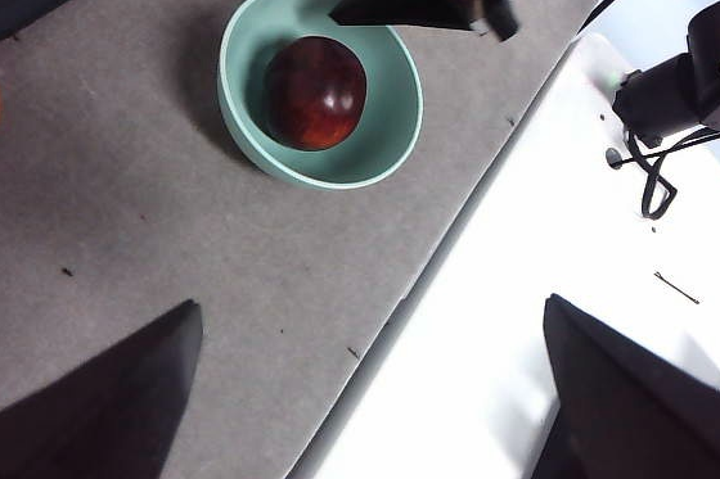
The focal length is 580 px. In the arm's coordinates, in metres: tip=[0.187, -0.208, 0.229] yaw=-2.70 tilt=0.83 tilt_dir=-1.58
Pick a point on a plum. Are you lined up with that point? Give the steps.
Plum: pixel (315, 78)
Where the gripper would land if lowered straight down: (201, 366)
Gap right in the image ≈ 0.033 m
Gap up in the image ≈ 0.143 m
Image right, in the arm's axes = (cos(yaw), sin(yaw)) = (cos(-2.70), sin(-2.70)) = (-0.904, -0.427)
Image up, in the arm's axes = (-sin(yaw), cos(yaw)) = (0.427, -0.904)
Move = gap right * image right + gap up * image up = 0.033 * (-0.904, -0.427) + 0.143 * (0.427, -0.904) = (0.031, -0.143) m
New position = tip + move = (0.187, -0.208) + (0.031, -0.143) = (0.218, -0.351) m
Length of the move = sqrt(0.031^2 + (-0.143)^2) = 0.146 m
Lined up (within 0.02 m)? 0.146 >= 0.02, so no
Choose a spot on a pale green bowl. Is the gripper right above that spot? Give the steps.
Pale green bowl: pixel (283, 12)
Where the gripper would land if lowered straight down: (201, 366)
Gap right in the image ≈ 0.019 m
Gap up in the image ≈ 0.194 m
Image right, in the arm's axes = (cos(yaw), sin(yaw)) = (cos(-2.70), sin(-2.70)) = (-0.904, -0.427)
Image up, in the arm's axes = (-sin(yaw), cos(yaw)) = (0.427, -0.904)
Move = gap right * image right + gap up * image up = 0.019 * (-0.904, -0.427) + 0.194 * (0.427, -0.904) = (0.066, -0.183) m
New position = tip + move = (0.187, -0.208) + (0.066, -0.183) = (0.253, -0.391) m
Length of the move = sqrt(0.066^2 + (-0.183)^2) = 0.195 m
Lined up (within 0.02 m)? 0.195 >= 0.02, so no
